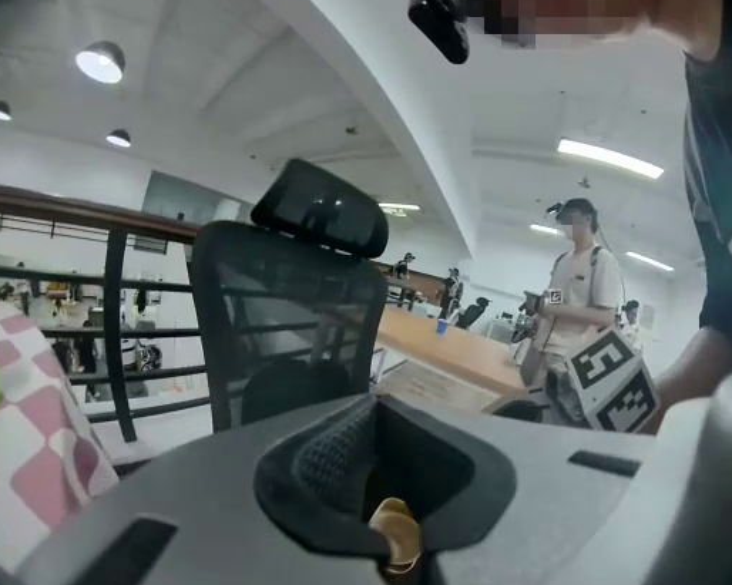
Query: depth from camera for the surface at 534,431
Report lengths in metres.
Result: 0.056 metres from the camera.
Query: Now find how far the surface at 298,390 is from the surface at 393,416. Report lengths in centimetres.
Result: My estimate is 43.7 centimetres.
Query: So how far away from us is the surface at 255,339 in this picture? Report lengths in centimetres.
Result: Depth: 39.1 centimetres.
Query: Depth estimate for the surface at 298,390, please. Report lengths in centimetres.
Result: About 45.7 centimetres from the camera.
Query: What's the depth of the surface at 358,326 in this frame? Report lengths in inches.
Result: Roughly 22.4 inches.
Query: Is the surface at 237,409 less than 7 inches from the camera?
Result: no
